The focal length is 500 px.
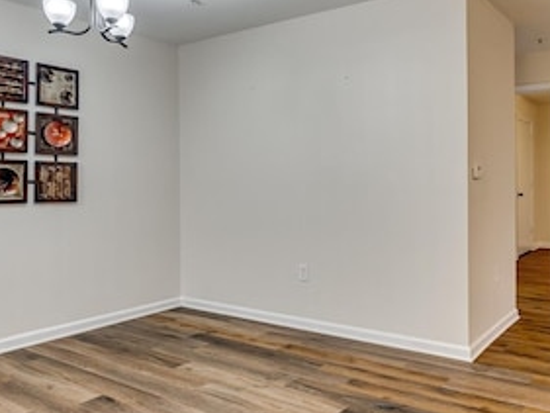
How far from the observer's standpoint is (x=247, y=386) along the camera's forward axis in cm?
284

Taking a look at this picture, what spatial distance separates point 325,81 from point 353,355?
6.31 ft

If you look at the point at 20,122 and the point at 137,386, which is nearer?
the point at 137,386

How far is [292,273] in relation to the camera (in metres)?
3.91

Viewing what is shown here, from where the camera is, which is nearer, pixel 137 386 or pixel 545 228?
pixel 137 386

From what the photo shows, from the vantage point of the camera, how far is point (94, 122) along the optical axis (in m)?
4.10

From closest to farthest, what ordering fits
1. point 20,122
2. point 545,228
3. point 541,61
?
point 20,122
point 541,61
point 545,228

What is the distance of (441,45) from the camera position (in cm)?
296

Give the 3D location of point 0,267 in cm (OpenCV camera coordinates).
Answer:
(-179, 39, 371)

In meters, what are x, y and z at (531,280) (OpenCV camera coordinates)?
(2.83, 0.81, 5.10)

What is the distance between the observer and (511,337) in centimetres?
333

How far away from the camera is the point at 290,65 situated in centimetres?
381

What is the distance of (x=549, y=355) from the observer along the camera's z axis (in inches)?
116

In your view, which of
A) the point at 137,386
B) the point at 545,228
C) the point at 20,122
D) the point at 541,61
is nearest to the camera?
the point at 137,386

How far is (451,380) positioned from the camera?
2.70m

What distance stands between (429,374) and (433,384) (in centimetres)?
14

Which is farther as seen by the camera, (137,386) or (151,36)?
(151,36)

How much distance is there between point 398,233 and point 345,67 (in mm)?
1246

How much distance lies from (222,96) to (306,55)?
0.92 metres

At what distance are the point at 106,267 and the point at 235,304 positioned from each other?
1063 millimetres

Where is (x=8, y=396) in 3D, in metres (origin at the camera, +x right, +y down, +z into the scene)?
(-1.35, 0.98, 2.93)

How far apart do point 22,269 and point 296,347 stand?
6.50 feet

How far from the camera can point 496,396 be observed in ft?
8.09
